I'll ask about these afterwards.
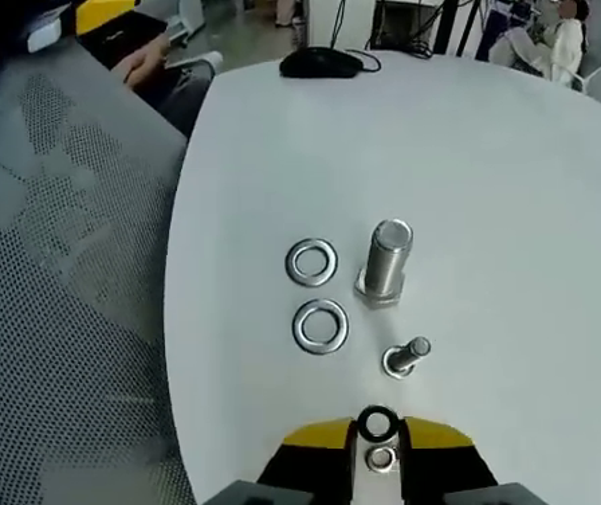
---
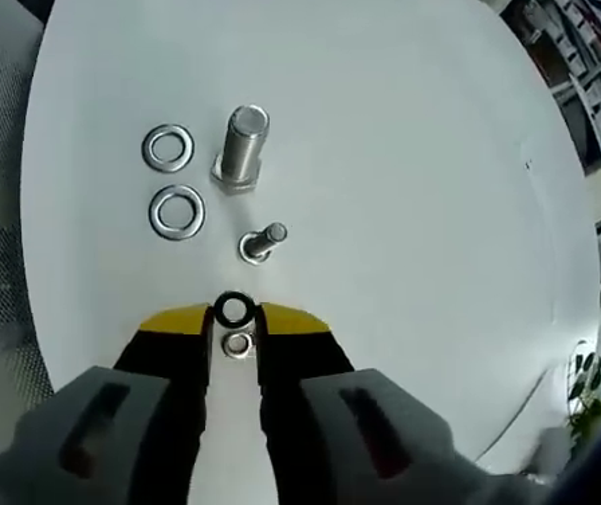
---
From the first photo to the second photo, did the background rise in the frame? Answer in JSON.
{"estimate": "yes"}

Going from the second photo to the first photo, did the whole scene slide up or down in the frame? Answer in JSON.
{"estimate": "down"}

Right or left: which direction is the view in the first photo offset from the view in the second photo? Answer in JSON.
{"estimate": "left"}

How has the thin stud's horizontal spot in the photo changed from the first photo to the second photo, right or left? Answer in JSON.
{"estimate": "left"}

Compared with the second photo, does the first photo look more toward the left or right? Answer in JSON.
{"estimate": "left"}

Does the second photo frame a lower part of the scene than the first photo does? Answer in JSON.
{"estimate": "yes"}

